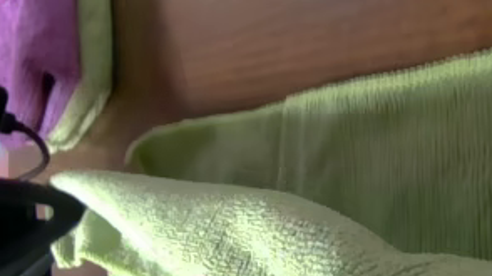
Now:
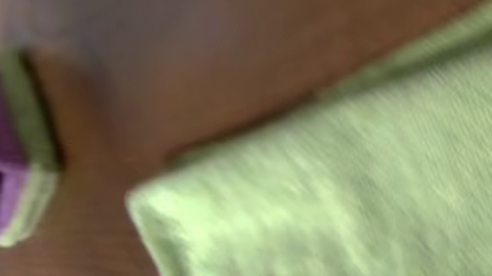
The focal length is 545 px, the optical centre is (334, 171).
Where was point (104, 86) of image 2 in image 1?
[172, 8]
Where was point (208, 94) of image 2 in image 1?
[273, 44]
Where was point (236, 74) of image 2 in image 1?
[311, 26]
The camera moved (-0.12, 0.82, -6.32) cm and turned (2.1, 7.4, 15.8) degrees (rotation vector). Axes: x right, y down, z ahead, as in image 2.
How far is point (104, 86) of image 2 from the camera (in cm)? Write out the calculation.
In image 1: (172, 8)
Lens distortion: small
With the camera's turn undone = (172, 8) rotated by (-2.1, -7.4, -15.8) degrees = (56, 83)
Parallax in x = 56 - 104 = -48 px
Pixels from centre = 56 - 334 = -278 px
Depth = (focal length · move right - pixels from centre · move ahead) / parallax = (545 · (-0.12) - (-278) · (-6.32)) / (-48) = (-65.4 - 1756.96) / (-48) = -1822.36 / (-48) = 38.0 cm
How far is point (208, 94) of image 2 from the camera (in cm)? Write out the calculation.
In image 1: (273, 44)
Lens distortion: small
With the camera's turn undone = (273, 44) rotated by (-2.1, -7.4, -15.8) degrees = (171, 93)
Parallax in x = 171 - 208 = -37 px
Pixels from centre = 171 - 334 = -163 px
Depth = (focal length · move right - pixels from centre · move ahead) / parallax = (545 · (-0.12) - (-163) · (-6.32)) / (-37) = (-65.4 - 1030.16) / (-37) = -1095.56 / (-37) = 29.6 cm
